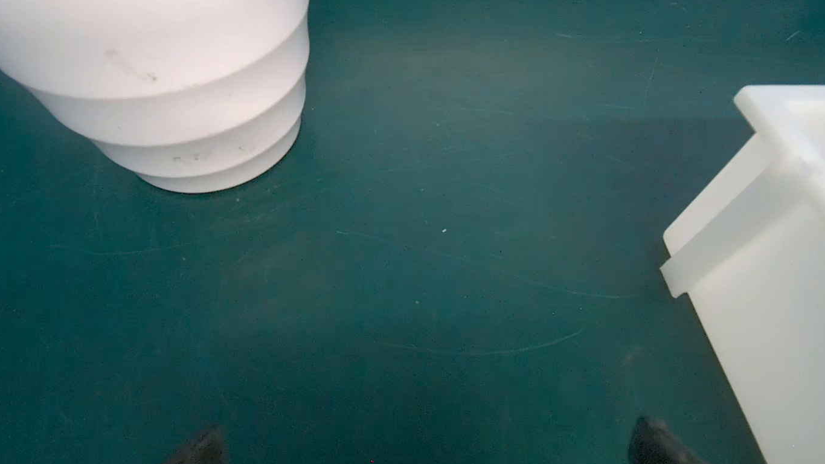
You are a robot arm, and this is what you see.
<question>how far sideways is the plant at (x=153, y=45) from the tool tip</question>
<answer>From here, 8.1 centimeters to the left.</answer>
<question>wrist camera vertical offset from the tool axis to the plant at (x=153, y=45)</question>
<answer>Shift 7.0 centimeters up to line up.</answer>
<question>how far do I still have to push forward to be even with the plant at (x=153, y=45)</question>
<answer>Still 6.9 centimeters.</answer>
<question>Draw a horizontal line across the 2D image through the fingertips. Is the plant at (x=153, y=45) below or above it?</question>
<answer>The plant at (x=153, y=45) appears above the fingertips in the 2D image.</answer>
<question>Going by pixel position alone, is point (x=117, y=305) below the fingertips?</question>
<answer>No.</answer>
